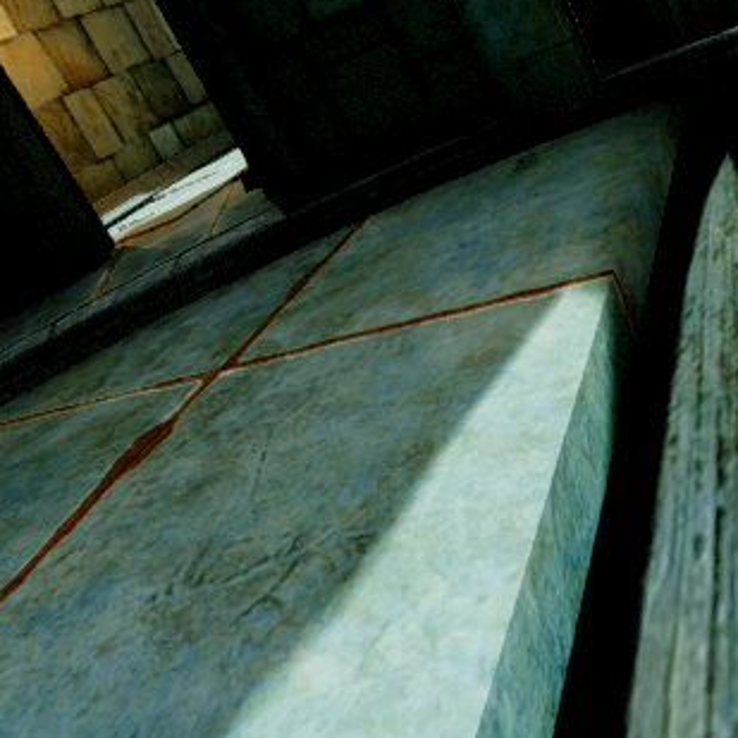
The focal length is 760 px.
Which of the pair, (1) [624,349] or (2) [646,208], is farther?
(2) [646,208]

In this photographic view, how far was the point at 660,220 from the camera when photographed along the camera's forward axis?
230 cm

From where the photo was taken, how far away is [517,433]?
1.48m

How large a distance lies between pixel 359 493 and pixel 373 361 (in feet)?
1.81

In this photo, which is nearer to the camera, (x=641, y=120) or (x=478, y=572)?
(x=478, y=572)

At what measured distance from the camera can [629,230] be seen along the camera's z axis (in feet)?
6.56

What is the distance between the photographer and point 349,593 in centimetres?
136

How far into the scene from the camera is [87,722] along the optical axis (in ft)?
4.77

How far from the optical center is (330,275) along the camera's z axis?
2.93 metres

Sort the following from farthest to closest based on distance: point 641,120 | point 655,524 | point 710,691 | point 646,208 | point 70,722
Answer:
point 641,120 > point 646,208 > point 70,722 > point 655,524 > point 710,691

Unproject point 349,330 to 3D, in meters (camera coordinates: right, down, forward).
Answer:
(-0.05, -0.13, 2.35)

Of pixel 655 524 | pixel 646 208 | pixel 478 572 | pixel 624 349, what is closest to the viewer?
pixel 478 572

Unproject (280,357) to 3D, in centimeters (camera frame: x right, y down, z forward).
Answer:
(-27, -5, 245)

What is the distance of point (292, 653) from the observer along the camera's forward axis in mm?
1320

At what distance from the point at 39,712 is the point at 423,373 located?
3.16 ft

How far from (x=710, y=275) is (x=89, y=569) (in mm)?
1647

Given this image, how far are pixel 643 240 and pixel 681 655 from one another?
1.26 metres

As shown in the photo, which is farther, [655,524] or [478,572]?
[655,524]

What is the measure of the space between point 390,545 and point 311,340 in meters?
1.13

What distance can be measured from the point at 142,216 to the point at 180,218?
1.55m

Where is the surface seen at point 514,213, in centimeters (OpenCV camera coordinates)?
(50, -53, 251)

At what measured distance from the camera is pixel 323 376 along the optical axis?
2163mm

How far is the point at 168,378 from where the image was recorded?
2826 mm
